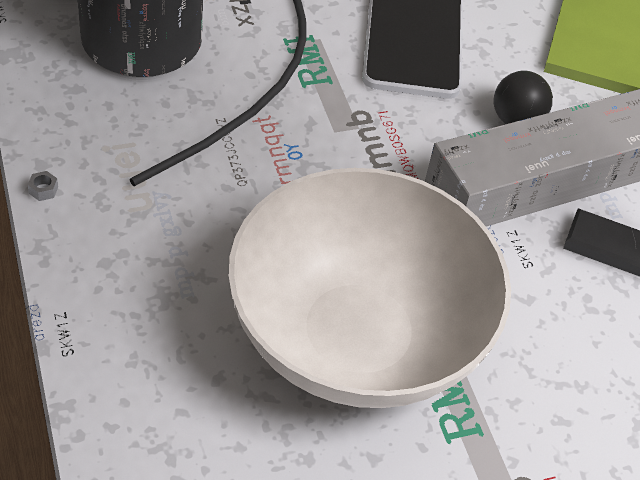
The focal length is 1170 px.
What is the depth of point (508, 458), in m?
0.647
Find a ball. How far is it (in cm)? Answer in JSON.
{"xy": [522, 97], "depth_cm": 77.9}
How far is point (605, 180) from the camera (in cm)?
76.8
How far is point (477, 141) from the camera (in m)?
0.743
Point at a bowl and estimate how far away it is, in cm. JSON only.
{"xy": [368, 286], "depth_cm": 70.7}
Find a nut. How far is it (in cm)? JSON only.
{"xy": [40, 180], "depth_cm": 73.4}
